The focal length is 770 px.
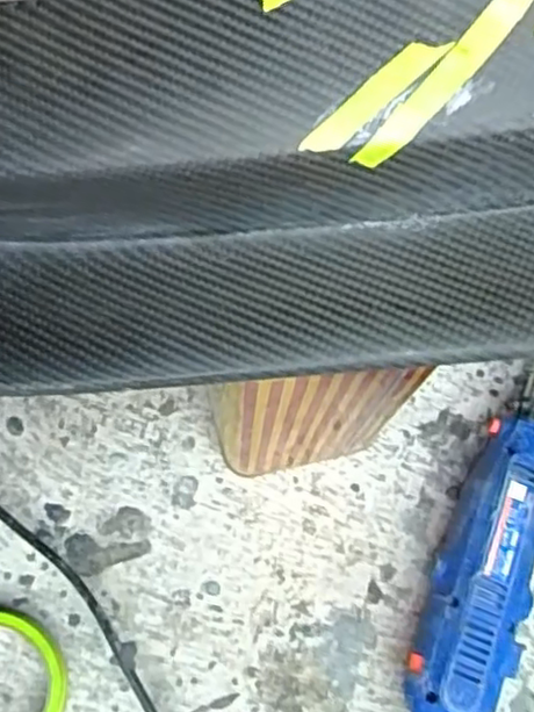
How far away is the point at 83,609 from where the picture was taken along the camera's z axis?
0.483m

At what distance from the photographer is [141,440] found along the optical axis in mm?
515

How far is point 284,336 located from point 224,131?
0.071 metres

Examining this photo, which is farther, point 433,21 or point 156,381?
point 156,381

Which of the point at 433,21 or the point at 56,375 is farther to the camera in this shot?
the point at 56,375

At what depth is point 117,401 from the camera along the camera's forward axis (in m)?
0.521

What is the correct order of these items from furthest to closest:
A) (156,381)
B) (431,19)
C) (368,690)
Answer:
1. (368,690)
2. (156,381)
3. (431,19)

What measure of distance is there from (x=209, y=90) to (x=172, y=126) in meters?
0.016

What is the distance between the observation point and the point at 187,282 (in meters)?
0.266

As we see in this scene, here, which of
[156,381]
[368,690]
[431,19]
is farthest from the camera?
[368,690]

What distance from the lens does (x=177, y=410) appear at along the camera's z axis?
52.2cm

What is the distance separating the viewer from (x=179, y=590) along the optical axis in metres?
0.488

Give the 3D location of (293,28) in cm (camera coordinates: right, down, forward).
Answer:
(0.8, -10.2, 23.4)

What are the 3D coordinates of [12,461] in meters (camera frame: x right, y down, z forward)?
(-0.170, 0.070, 0.506)

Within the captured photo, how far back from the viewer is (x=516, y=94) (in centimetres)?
23.2

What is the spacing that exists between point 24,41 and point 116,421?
319 mm

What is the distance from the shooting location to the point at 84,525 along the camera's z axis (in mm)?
494

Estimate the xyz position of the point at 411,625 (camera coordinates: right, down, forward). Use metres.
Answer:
(0.089, 0.166, 0.491)

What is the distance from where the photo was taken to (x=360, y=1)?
232 millimetres

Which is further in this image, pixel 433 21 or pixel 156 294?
pixel 156 294

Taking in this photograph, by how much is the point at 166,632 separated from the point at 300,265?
0.302 metres

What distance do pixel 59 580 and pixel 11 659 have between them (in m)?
0.053

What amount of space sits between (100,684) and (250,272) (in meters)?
0.319
